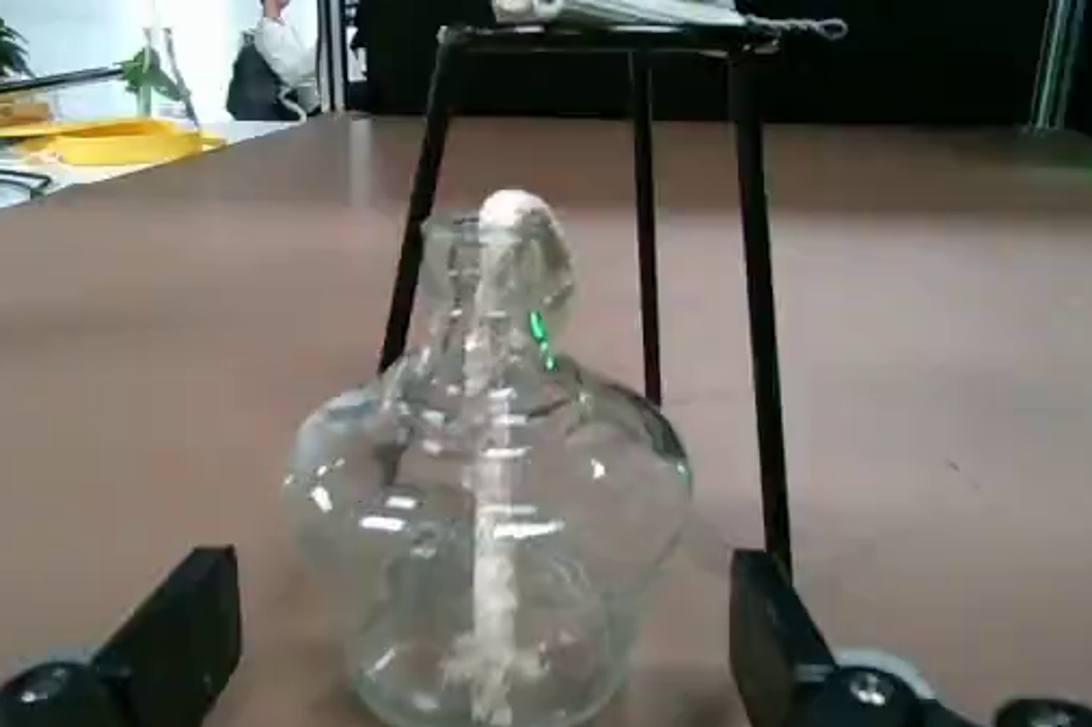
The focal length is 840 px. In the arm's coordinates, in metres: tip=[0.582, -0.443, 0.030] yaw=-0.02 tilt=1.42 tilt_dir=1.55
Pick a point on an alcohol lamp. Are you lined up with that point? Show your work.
Alcohol lamp: pixel (490, 568)
Going straight down, the gripper lands at: (490, 559)
Offset right in the image ≈ 0.001 m
Offset up in the image ≈ -0.017 m
Image right, in the arm's axes = (cos(yaw), sin(yaw)) = (cos(-0.02), sin(-0.02)) = (1.000, -0.020)
Image up, in the arm's axes = (-sin(yaw), cos(yaw)) = (0.020, 1.000)
Move = offset right × image right + offset up × image up = 0.001 × (1.000, -0.020) + (-0.017) × (0.020, 1.000) = (0.001, -0.017) m
Target = tip + move = (0.582, -0.443) + (0.001, -0.017) = (0.583, -0.460) m
Length of the move = √(0.001² + (-0.017)²) = 0.017 m
Lined up (within 0.02 m)? 0.017 < 0.02, so yes
